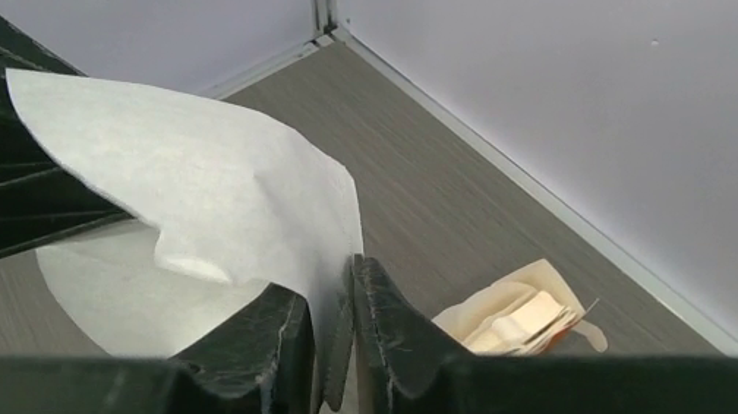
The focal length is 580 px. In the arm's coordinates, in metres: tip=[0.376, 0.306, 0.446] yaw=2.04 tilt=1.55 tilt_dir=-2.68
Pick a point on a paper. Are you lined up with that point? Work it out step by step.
Paper: pixel (243, 207)
Going straight down, the gripper lands at: (335, 278)
Gap right in the picture ~ -0.023 m
Gap up in the picture ~ 0.010 m
Picture right, in the arm's axes = (cos(yaw), sin(yaw)) = (cos(2.04), sin(2.04)) = (-0.452, 0.892)
Picture up, in the arm's axes = (-sin(yaw), cos(yaw)) = (-0.892, -0.452)
Move = gap right * picture right + gap up * picture up = -0.023 * (-0.452, 0.892) + 0.010 * (-0.892, -0.452) = (0.001, -0.025) m
Target = tip + move = (0.376, 0.306) + (0.001, -0.025) = (0.377, 0.281) m
Length of the move = sqrt(0.001**2 + (-0.025)**2) = 0.025 m
Lined up (within 0.02 m)? 0.025 >= 0.02, so no
